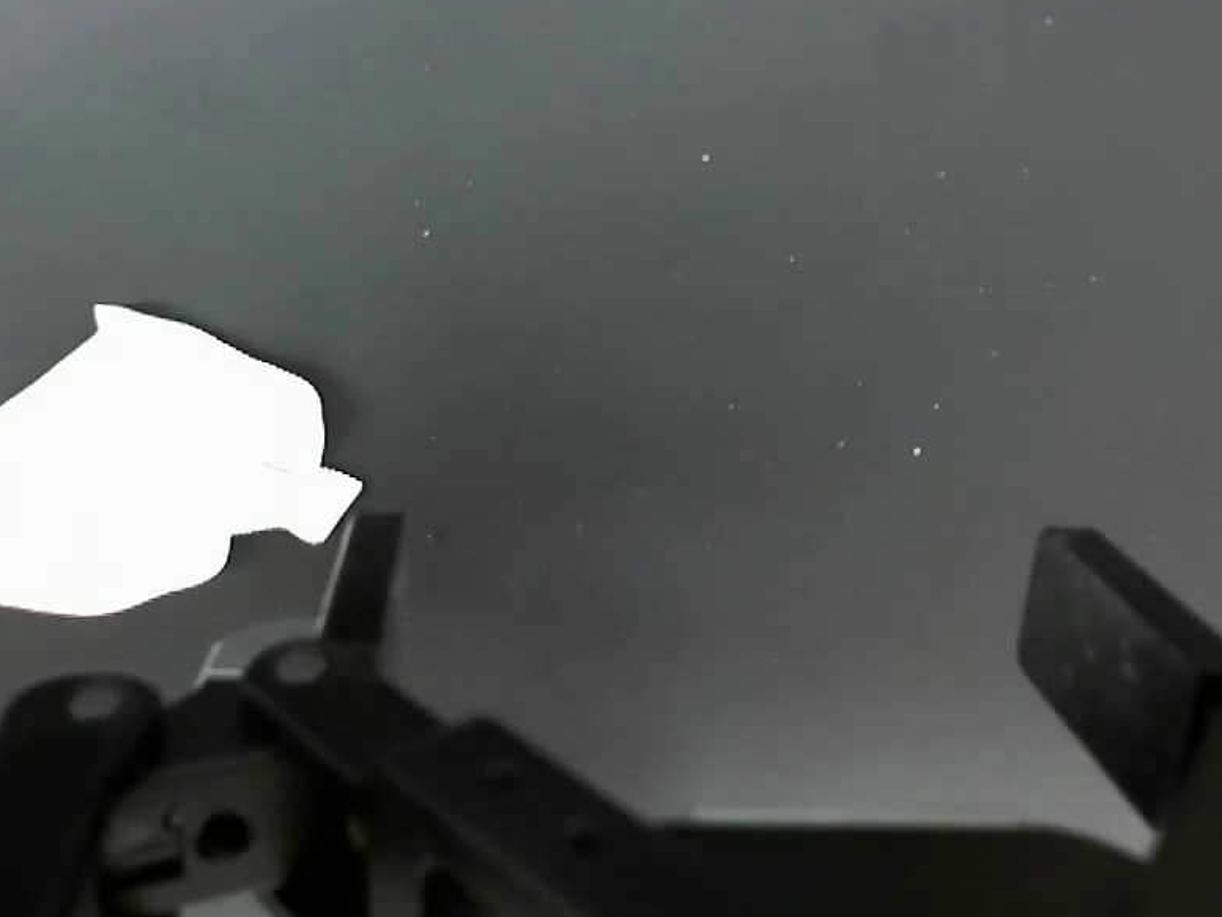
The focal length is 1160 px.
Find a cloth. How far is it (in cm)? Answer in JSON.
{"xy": [123, 465], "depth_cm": 49.3}
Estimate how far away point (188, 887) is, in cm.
11.6
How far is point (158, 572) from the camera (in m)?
0.510
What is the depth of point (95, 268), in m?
0.494
